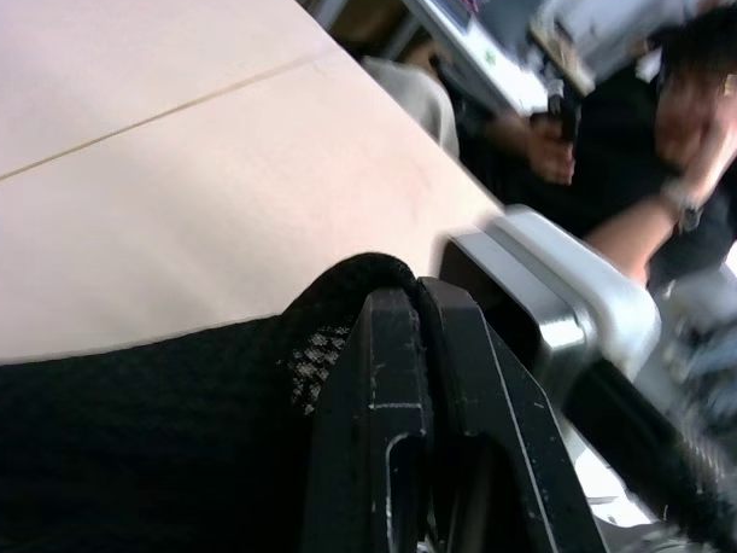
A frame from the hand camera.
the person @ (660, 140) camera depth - 849 millimeters
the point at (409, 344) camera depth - 70 millimeters
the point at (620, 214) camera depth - 876 millimeters
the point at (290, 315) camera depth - 107 millimeters
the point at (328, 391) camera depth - 65 millimeters
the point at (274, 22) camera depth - 501 millimeters
